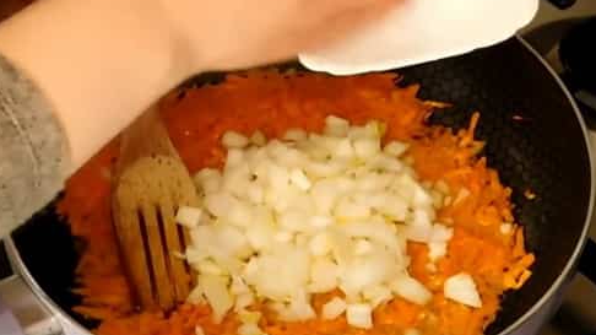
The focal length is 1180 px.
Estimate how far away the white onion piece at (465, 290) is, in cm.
70.7
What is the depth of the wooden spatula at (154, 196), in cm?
69.9
